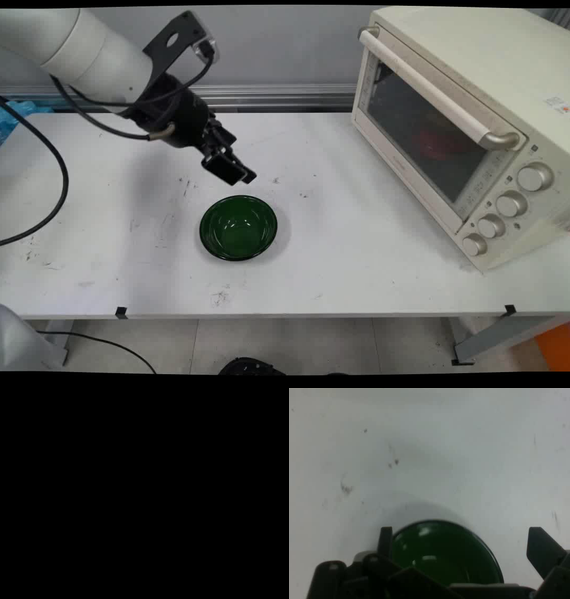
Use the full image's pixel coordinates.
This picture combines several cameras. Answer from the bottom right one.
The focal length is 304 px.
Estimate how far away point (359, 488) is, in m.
0.428
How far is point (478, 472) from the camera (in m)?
0.435
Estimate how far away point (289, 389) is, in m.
0.479
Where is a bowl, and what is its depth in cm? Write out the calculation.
Location: (444, 550)
Opposite edges: (397, 532), (502, 575)
Apparent size = sqrt((502 - 397)**2 + (575 - 532)**2) = 113 px
Physical size ~ 13.5 cm
Depth = focal length * physical size / apparent size = 304 * 13.5 / 113 = 36.3 cm
